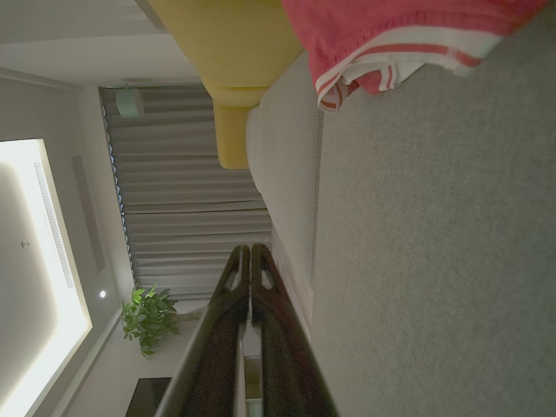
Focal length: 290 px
<question>Say whether point (x=160, y=333) is located less than 2 m from the camera that shot this. Yes or no?</question>
<answer>No.</answer>
<question>I'm trying to tell which is farther from the camera, point (x=468, y=187) or point (x=209, y=230). Tell me briefly.</question>
<answer>Probably point (x=209, y=230).</answer>
<question>Need depth of point (x=136, y=243) from the camera. Tell me briefly.</question>
<answer>3.78 m.</answer>
<question>Need depth of point (x=103, y=315) from the camera. Tell me briefly.</question>
<answer>Point (x=103, y=315) sits about 3.54 m away.</answer>
